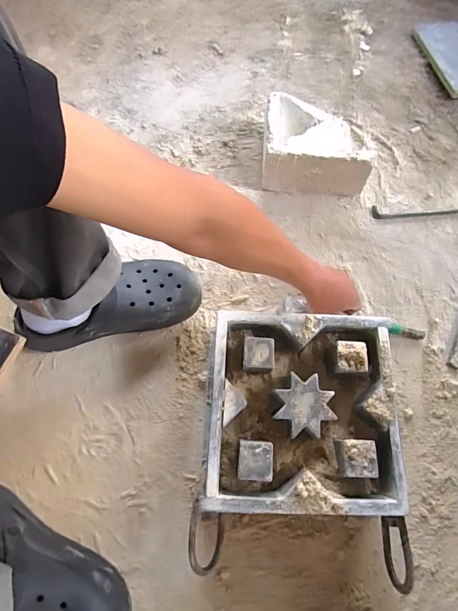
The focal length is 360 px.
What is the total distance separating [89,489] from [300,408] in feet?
1.054

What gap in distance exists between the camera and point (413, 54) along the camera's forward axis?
2.707 ft

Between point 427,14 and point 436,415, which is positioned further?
point 427,14

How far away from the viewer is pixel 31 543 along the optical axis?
461 millimetres

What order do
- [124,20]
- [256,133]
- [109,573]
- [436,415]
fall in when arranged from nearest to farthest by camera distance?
[109,573]
[436,415]
[256,133]
[124,20]

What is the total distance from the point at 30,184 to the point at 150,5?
0.994 metres

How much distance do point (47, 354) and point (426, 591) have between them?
627 mm

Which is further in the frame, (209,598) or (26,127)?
(209,598)

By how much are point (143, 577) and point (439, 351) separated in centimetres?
54.5

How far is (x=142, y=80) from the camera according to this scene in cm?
79.8

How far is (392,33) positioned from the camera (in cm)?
85.8

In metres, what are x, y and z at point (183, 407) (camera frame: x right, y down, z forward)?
(-0.067, 0.154, 0.569)

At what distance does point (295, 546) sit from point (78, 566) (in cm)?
27.4

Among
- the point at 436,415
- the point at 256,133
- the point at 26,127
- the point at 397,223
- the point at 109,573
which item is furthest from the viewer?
the point at 256,133

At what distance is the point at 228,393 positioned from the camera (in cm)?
44.5

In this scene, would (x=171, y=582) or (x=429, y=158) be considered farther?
(x=429, y=158)

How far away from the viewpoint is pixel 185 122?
75.8 cm

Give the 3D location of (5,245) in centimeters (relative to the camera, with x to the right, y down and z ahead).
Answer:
(-22.1, -6.2, 36.8)

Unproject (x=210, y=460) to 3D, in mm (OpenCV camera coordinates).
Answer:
(-19, 174, 424)

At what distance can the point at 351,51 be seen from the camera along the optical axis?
32.49 inches

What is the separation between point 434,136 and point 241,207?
0.684m

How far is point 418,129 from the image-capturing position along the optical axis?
0.758m

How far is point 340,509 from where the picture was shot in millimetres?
401
